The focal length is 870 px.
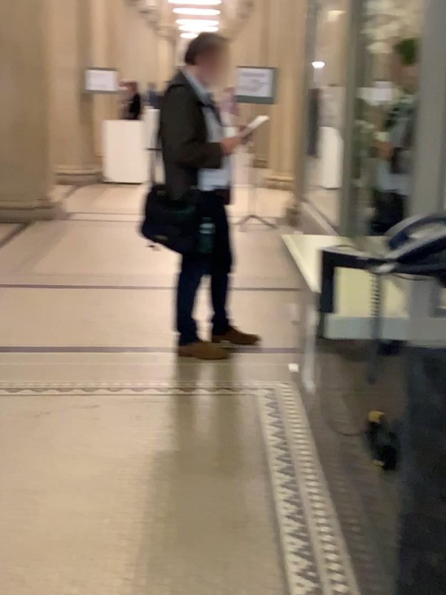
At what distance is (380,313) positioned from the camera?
205cm

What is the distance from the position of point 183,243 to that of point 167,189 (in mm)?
308

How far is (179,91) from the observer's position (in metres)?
4.70

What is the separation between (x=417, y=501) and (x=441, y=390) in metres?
0.30

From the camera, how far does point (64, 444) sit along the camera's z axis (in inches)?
150

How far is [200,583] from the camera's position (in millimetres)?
2745

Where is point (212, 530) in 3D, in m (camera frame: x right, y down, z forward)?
(-0.04, 0.82, 3.08)

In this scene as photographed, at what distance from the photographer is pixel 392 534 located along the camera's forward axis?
7.63 feet

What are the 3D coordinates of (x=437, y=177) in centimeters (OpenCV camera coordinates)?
(51, -28, 203)

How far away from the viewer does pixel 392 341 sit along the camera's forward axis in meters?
2.11

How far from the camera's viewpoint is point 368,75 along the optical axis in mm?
3611

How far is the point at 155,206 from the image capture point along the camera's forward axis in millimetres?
4862

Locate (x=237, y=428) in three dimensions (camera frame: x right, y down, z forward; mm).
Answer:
(66, 604, 4044)

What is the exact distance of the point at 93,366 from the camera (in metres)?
4.88
